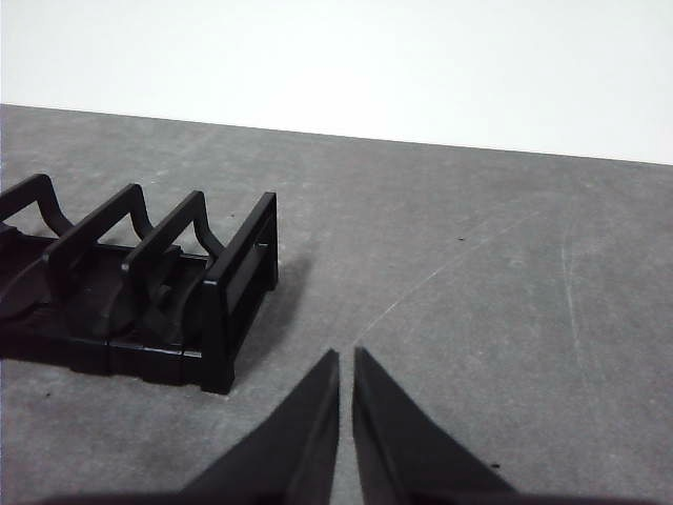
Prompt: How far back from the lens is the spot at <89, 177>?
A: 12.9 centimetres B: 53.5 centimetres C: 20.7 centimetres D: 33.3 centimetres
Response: B

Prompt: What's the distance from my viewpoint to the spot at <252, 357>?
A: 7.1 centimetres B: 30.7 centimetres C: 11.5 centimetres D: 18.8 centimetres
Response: B

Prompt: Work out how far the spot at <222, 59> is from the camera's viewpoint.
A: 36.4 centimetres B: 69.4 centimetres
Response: B

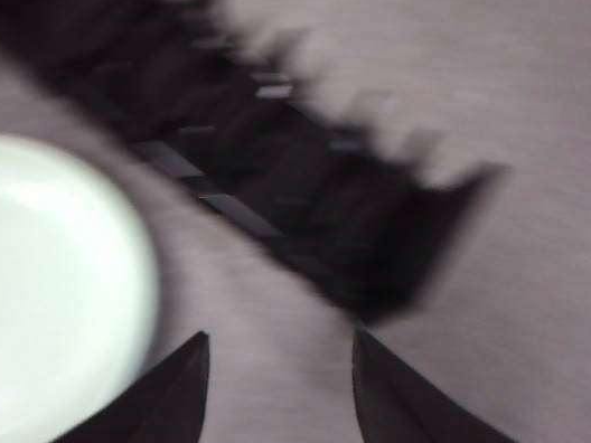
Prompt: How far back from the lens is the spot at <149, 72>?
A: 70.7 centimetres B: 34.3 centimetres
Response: B

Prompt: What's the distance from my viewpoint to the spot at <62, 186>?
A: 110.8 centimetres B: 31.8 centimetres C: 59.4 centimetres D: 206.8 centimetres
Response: B

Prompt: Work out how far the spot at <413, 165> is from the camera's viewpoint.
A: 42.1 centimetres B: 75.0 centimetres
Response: A

